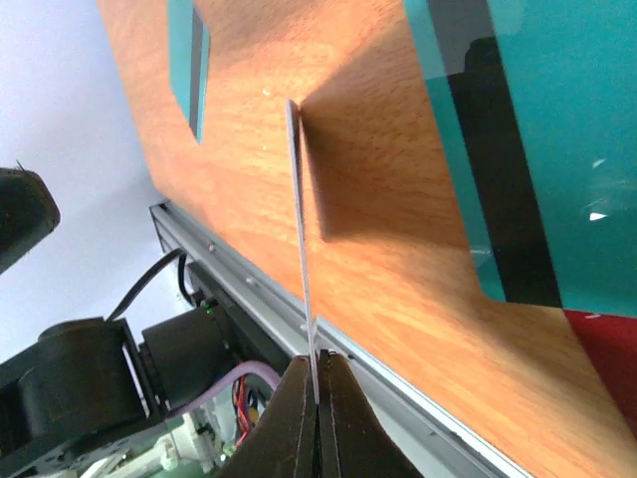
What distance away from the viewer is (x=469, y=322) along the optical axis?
98 mm

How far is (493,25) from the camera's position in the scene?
0.069 meters

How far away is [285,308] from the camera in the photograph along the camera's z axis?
0.865 ft

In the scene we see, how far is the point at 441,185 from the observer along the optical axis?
92 millimetres

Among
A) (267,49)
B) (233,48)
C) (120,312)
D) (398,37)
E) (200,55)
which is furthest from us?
(120,312)

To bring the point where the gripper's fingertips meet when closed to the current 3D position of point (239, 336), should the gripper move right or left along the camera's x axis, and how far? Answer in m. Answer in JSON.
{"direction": "left", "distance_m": 0.055}

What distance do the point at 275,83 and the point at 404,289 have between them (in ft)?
0.284

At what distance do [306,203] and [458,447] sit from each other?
0.362ft

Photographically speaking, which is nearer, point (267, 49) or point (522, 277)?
point (522, 277)

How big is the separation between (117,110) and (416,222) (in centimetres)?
51.6

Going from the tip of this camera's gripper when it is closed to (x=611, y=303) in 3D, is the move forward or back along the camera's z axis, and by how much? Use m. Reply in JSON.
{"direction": "back", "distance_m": 0.028}

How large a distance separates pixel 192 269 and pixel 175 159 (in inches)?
4.12

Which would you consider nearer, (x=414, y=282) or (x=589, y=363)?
(x=589, y=363)

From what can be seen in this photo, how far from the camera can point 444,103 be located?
3.27 inches

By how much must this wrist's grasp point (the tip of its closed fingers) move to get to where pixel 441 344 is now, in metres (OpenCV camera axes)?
(0.035, -0.003, 0.016)

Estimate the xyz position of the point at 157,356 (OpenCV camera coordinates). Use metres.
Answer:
(-0.109, 0.083, 0.269)

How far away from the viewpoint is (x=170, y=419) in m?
0.270

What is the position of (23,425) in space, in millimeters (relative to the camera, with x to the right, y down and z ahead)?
(-170, 110, 225)

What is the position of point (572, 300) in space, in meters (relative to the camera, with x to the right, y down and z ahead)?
(0.048, 0.012, 0.073)

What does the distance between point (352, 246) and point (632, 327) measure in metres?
0.081

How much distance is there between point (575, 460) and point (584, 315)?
3.7cm

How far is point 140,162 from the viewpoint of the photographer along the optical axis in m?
0.535

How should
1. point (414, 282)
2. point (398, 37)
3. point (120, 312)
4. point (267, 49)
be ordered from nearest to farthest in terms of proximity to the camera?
1. point (398, 37)
2. point (414, 282)
3. point (267, 49)
4. point (120, 312)

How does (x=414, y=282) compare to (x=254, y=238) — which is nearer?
(x=414, y=282)

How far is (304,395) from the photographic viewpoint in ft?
0.236

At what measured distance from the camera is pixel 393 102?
3.78 inches

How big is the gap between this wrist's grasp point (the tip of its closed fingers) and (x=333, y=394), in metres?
0.025
